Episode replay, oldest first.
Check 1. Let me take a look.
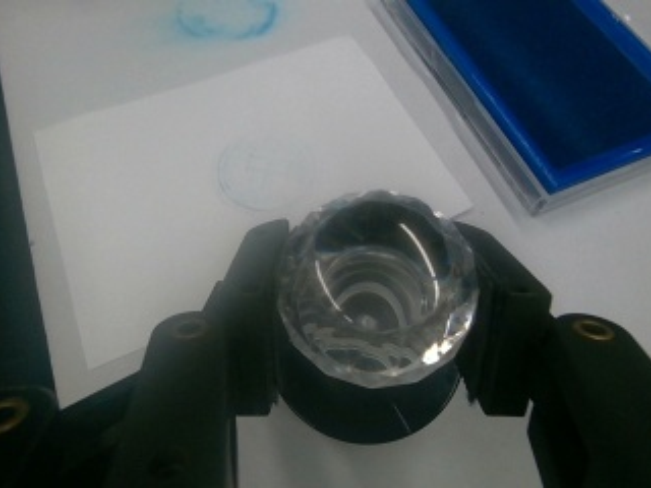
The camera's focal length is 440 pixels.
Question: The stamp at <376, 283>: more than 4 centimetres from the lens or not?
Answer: Yes.

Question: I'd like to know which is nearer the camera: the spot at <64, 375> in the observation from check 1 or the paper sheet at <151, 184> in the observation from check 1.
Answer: It's the spot at <64, 375> in the observation from check 1.

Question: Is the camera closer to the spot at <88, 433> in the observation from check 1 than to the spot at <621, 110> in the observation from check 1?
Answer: Yes.

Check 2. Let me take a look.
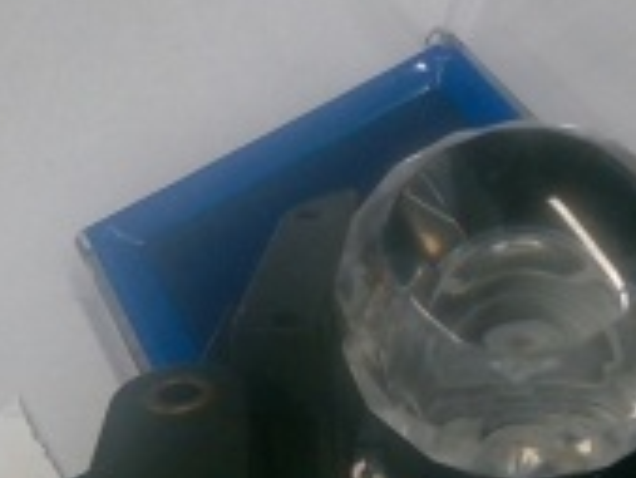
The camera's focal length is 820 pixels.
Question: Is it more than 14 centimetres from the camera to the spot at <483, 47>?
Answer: Yes.

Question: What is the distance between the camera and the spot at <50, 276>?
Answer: The depth is 17.8 centimetres.

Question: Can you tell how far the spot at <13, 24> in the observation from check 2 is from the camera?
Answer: 22.3 centimetres, roughly.

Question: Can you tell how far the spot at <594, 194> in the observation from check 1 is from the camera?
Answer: Estimated at 17.7 centimetres.

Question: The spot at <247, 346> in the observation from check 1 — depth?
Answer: About 7.7 centimetres from the camera.

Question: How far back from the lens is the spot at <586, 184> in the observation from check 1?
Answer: Approximately 16.5 centimetres.

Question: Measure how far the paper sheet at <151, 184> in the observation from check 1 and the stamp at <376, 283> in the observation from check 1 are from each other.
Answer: approx 11.9 centimetres

